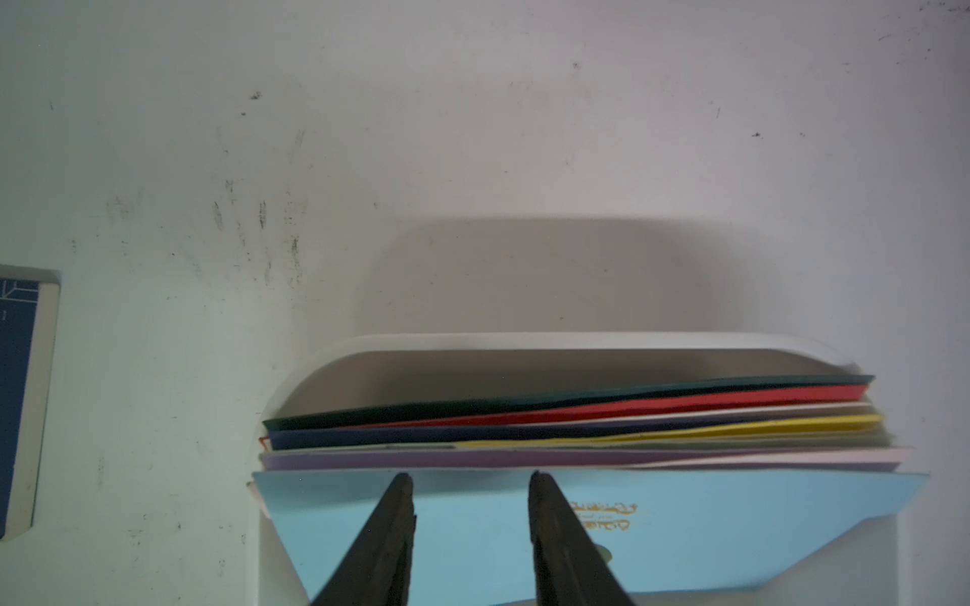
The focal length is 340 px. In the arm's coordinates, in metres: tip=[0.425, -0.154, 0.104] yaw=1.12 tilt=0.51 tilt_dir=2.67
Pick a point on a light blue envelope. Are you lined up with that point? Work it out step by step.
Light blue envelope: pixel (681, 530)
Spot straight below the gripper: (479, 460)
Gap right in the image ≈ 0.077 m
Gap up in the image ≈ -0.031 m
Image right, in the arm's axes = (cos(yaw), sin(yaw)) = (cos(1.12), sin(1.12)) = (0.436, 0.900)
Image up, in the arm's axes = (-sin(yaw), cos(yaw)) = (-0.900, 0.436)
Move = gap right × image right + gap up × image up = 0.077 × (0.436, 0.900) + (-0.031) × (-0.900, 0.436) = (0.061, 0.056) m
New position = tip + move = (0.425, -0.154) + (0.061, 0.056) = (0.486, -0.098) m
Length of the move = √(0.061² + 0.056²) = 0.083 m
Lined up (within 0.02 m)? 0.083 ≥ 0.02, so no
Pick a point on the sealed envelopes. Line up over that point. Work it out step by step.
Sealed envelopes: pixel (577, 419)
Spot straight below the gripper: (479, 460)
Gap right in the image ≈ 0.036 m
Gap up in the image ≈ 0.010 m
Image right, in the arm's axes = (cos(yaw), sin(yaw)) = (cos(1.12), sin(1.12)) = (0.436, 0.900)
Image up, in the arm's axes = (-sin(yaw), cos(yaw)) = (-0.900, 0.436)
Move = gap right × image right + gap up × image up = 0.036 × (0.436, 0.900) + 0.010 × (-0.900, 0.436) = (0.007, 0.037) m
New position = tip + move = (0.425, -0.154) + (0.007, 0.037) = (0.432, -0.117) m
Length of the move = √(0.007² + 0.037²) = 0.038 m
Lined up before the move (within 0.02 m)? 0.038 ≥ 0.02, so no
